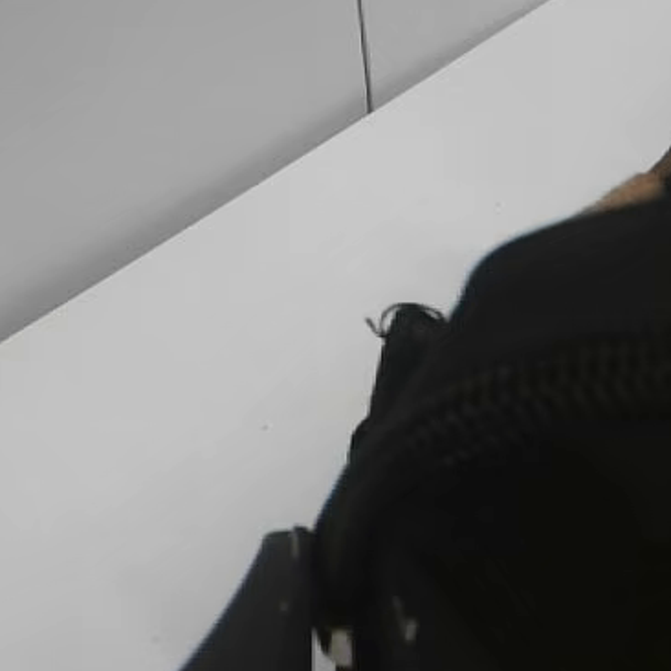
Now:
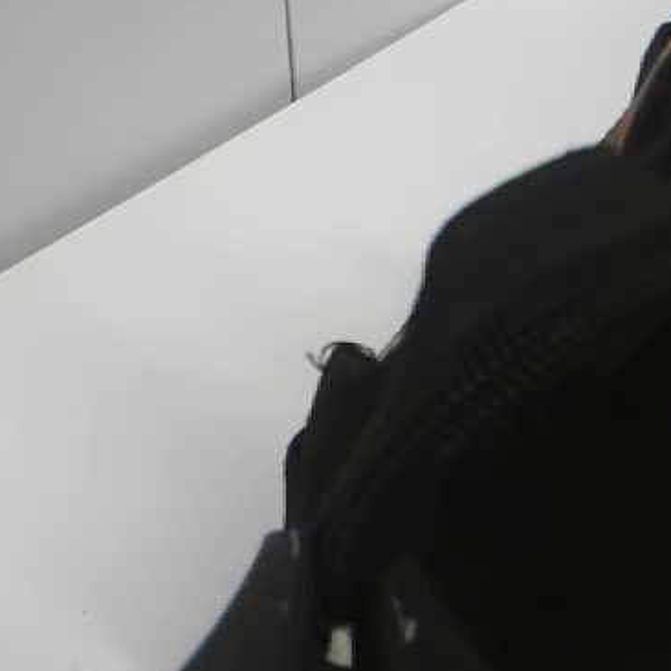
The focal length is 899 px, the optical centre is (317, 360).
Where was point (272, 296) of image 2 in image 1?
[351, 304]
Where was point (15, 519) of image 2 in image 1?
[95, 536]
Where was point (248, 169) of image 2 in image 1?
[325, 181]
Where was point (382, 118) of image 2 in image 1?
[461, 122]
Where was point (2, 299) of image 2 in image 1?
[83, 320]
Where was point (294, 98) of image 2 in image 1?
[370, 109]
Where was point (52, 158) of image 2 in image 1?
[129, 180]
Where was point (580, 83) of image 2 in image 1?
out of view
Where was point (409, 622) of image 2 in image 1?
on the gripper
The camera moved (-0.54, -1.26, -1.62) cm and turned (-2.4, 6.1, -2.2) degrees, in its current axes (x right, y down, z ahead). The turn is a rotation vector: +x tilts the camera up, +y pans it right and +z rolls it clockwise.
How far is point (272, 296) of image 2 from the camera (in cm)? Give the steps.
Same point in image 1: (351, 304)
Lens distortion: small
Without the rotation = (351, 304) rotated by (2.4, -6.1, 2.2) degrees = (258, 265)
Disparity in y = 265 - 296 = -31 px
Pixels from centre = 265 - 360 = -95 px
Depth = (focal length * move down - pixels from centre * move ahead) / disparity = (899 * (-1.26) - (-95) * (-1.62)) / (-31) = (-1132.74 - 153.9) / (-31) = -1286.64 / (-31) = 41.5 cm
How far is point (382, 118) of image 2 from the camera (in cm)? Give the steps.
Same point in image 1: (461, 122)
Lens distortion: small
Without the rotation = (461, 122) rotated by (2.4, -6.1, 2.2) degrees = (375, 88)
Disparity in y = 88 - 118 = -30 px
Pixels from centre = 88 - 360 = -272 px
Depth = (focal length * move down - pixels from centre * move ahead) / disparity = (899 * (-1.26) - (-272) * (-1.62)) / (-30) = (-1132.74 - 440.64) / (-30) = -1573.38 / (-30) = 52.4 cm
